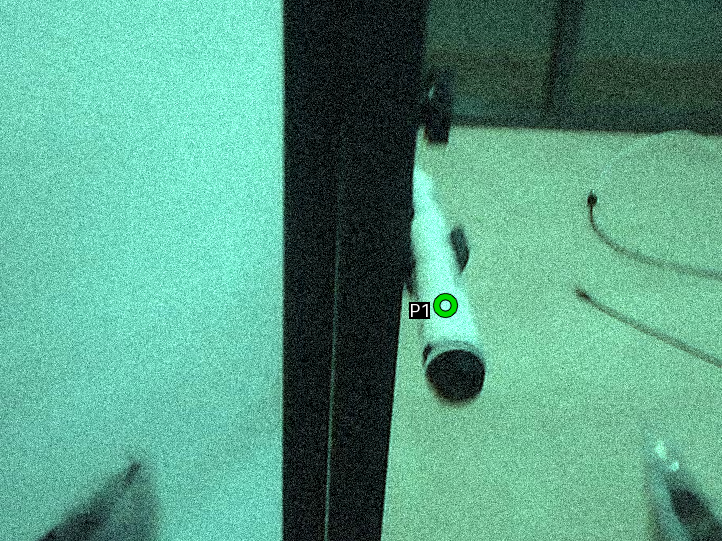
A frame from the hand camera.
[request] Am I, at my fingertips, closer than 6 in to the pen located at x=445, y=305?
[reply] yes
